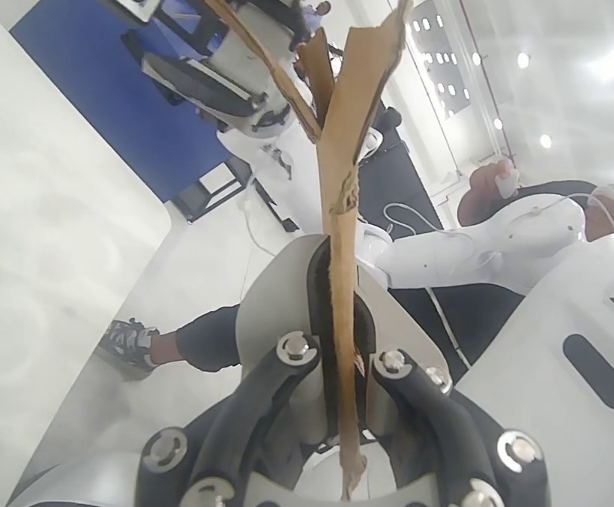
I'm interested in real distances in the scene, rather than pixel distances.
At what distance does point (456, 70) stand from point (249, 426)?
24.634 feet

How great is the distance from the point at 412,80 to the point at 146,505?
716.1 cm

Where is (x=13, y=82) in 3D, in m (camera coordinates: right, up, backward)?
(-0.395, 0.230, -0.507)

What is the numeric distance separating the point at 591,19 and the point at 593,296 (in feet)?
19.537

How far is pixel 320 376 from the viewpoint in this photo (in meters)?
0.089

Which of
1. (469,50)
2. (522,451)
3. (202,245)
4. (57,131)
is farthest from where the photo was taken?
(469,50)

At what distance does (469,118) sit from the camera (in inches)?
254.78

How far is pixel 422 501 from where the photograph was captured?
57 mm

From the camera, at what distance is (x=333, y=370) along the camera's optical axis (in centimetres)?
10.5

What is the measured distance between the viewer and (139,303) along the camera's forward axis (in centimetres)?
147.2

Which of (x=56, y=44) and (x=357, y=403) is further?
(x=56, y=44)

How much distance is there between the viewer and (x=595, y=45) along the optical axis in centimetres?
424.1

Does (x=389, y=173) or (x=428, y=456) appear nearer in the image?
(x=428, y=456)

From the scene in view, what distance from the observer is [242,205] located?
10.031ft

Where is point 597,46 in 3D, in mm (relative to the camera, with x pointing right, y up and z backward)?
(3776, 2731, -4234)

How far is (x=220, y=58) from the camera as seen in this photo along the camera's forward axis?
0.245 meters

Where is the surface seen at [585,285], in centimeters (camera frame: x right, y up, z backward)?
(25.4, -2.8, -29.6)

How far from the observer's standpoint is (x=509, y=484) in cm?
6.0

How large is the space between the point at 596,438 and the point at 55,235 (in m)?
0.573

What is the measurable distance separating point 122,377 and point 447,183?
6.420m

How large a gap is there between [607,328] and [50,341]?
0.508 m

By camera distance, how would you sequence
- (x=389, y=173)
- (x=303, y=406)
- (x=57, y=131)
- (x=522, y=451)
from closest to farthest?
1. (x=522, y=451)
2. (x=303, y=406)
3. (x=57, y=131)
4. (x=389, y=173)

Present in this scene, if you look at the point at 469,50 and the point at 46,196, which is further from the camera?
the point at 469,50
